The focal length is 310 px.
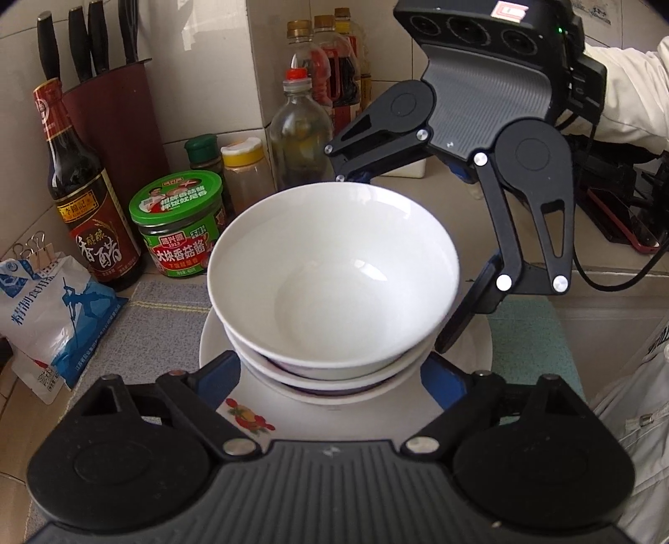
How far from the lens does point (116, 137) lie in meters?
0.254

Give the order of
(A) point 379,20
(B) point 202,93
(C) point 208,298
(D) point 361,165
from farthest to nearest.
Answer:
(A) point 379,20 > (B) point 202,93 > (C) point 208,298 > (D) point 361,165

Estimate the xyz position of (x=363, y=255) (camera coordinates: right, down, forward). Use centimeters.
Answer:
(1.7, -1.3, 16.3)

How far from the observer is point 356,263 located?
166 mm

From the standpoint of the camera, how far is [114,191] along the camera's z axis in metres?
0.258

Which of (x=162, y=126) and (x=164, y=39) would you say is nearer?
(x=164, y=39)

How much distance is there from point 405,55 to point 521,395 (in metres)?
0.770

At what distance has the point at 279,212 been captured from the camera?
15.2cm

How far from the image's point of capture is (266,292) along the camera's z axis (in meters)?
0.145

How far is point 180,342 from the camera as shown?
0.762ft

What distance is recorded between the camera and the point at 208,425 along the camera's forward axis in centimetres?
6.5

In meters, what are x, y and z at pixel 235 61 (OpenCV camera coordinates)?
(-0.108, -0.245, 0.275)

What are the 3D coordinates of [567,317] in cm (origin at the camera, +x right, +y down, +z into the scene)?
(23.0, 3.7, 23.8)

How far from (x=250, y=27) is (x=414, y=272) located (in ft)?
1.043

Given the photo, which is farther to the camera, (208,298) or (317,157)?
(317,157)

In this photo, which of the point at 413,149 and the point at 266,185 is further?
the point at 266,185

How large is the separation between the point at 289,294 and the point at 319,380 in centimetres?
6.1

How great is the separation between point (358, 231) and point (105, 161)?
0.929 ft

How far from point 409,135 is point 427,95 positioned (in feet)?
0.096

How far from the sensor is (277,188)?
0.342 metres

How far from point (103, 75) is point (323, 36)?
1.098 feet

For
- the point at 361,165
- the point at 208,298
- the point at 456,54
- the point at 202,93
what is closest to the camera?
the point at 456,54

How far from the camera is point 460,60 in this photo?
5.22 inches
